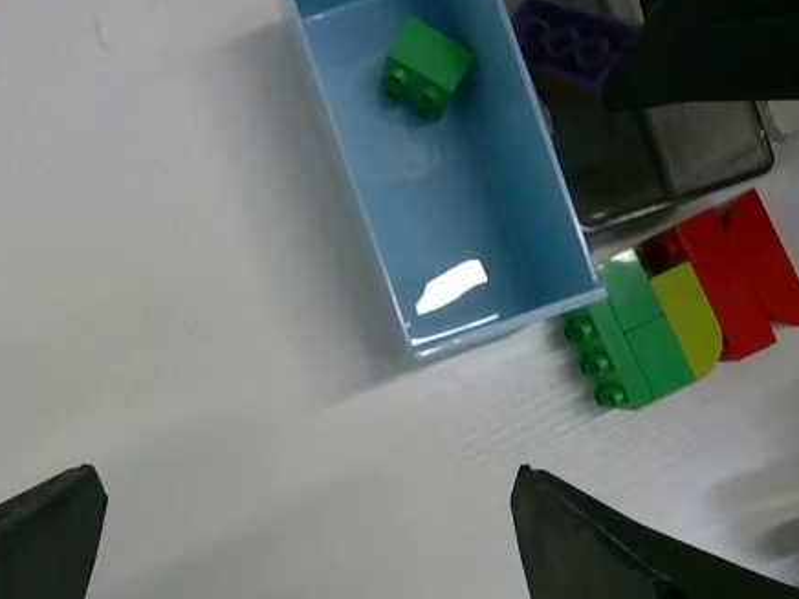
**Measure the width of the green lego at (426, 66) from the image. Measure in cm. No need to be exact.**
3cm

**Estimate the true distance between the green lego at (426, 66) and the blue bin at (468, 229). Measure in cm. No need to be exact.**
7cm

**what is distance of the blue bin at (468, 229) to the camera
Measure in cm. No need to be exact.**
32cm

